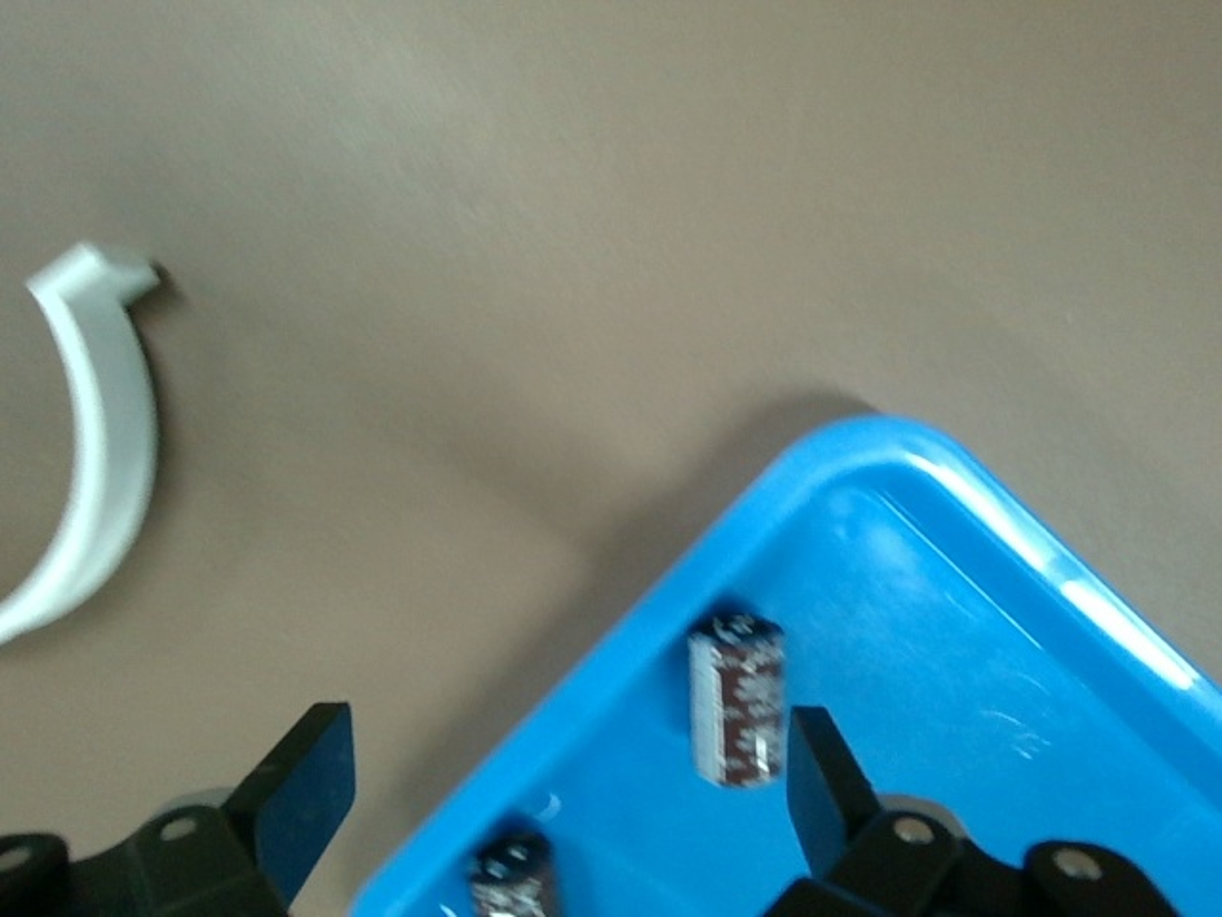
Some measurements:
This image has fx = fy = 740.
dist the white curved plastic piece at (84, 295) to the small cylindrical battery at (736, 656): 23.0 cm
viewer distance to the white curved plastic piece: 22.9 cm
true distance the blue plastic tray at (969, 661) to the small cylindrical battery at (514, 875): 16.5 cm
